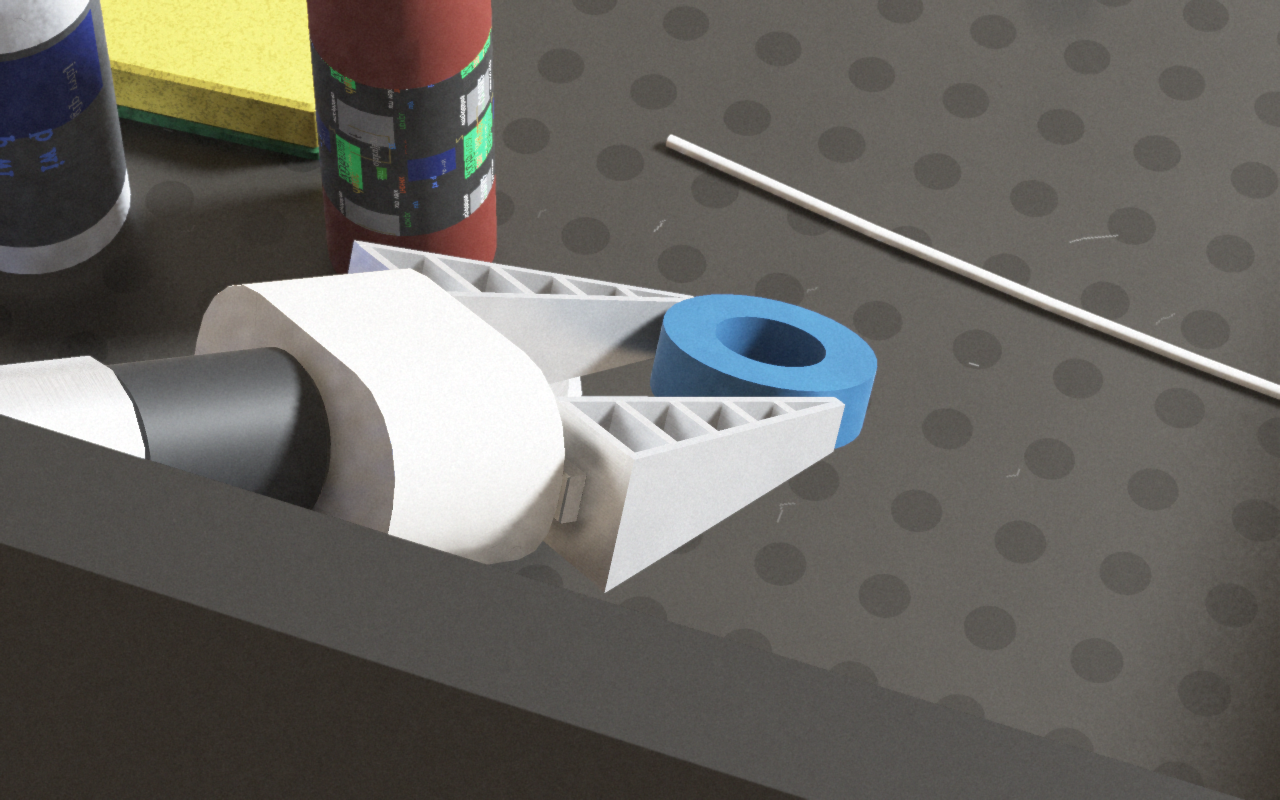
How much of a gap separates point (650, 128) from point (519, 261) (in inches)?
3.06

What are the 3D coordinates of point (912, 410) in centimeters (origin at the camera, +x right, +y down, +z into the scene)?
(9.3, 0.4, 119.2)

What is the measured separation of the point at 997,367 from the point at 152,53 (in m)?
0.321

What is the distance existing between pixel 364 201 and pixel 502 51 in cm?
13.6

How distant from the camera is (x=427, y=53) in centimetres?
111.0

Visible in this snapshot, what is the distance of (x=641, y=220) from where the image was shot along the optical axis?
48.79 inches

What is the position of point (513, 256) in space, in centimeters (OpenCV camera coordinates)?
(-4.5, -5.1, 122.9)

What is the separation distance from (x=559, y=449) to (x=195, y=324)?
1.180 ft

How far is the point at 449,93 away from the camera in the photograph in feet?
3.710

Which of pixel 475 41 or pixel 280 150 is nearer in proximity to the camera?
pixel 475 41

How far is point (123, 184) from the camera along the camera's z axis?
1225 mm

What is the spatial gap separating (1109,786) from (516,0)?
0.870 m

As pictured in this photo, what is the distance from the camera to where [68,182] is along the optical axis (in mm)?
1188

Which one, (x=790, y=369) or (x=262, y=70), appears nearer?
(x=790, y=369)

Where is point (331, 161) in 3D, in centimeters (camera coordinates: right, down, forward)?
(-10.4, -8.0, 116.9)

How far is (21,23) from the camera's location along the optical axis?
1.120m

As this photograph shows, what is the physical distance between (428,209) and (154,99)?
0.444ft

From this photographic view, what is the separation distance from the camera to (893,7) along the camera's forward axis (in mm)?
1302

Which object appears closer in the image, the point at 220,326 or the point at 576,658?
the point at 576,658

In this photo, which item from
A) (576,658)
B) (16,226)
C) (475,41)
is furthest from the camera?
(16,226)

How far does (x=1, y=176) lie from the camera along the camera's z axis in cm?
117.7

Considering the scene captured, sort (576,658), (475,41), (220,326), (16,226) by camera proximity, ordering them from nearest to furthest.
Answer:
(576,658), (220,326), (475,41), (16,226)

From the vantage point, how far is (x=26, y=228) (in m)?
1.199
